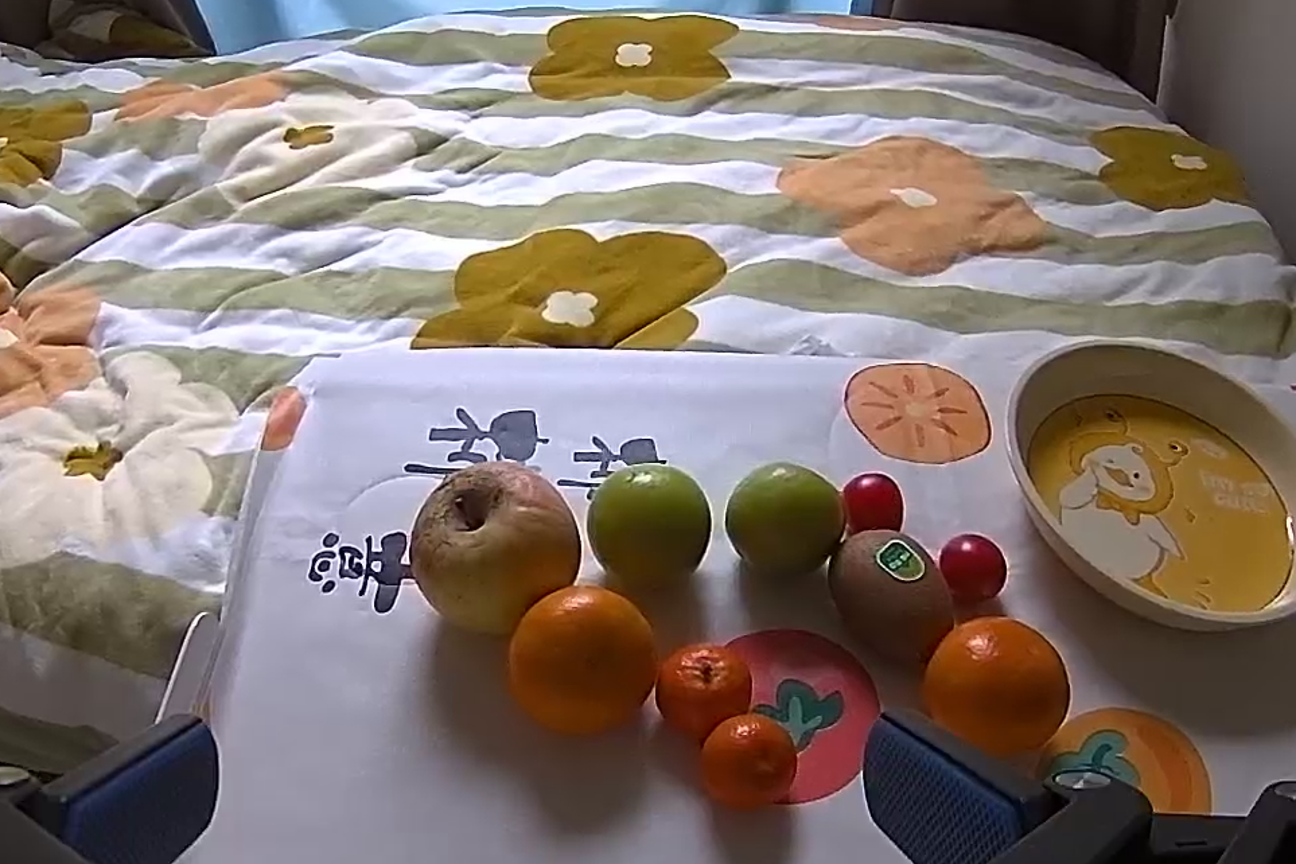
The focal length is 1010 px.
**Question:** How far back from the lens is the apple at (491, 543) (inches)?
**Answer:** 16.1

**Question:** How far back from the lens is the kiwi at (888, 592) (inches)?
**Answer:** 16.0

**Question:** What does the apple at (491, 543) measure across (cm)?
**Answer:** 7.2

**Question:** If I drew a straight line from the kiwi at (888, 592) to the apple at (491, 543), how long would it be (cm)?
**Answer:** 16.9

